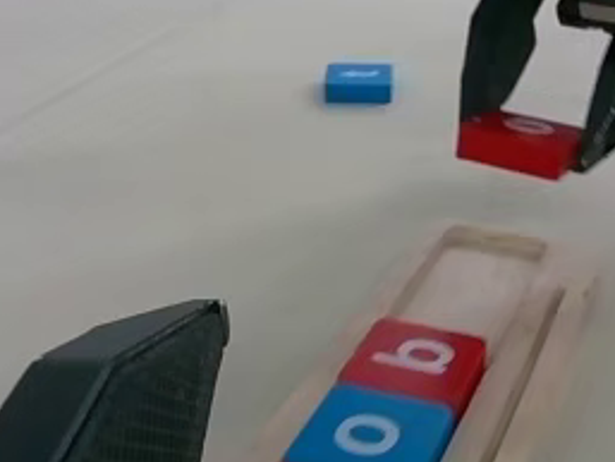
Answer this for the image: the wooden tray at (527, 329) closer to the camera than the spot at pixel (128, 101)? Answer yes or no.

yes

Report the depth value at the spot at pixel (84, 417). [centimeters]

7.2 cm

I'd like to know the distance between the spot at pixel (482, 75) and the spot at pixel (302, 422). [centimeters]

12.6 cm

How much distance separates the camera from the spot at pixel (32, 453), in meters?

0.069 m

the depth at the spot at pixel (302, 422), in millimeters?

231 mm

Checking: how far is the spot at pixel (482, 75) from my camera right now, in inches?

11.5 in

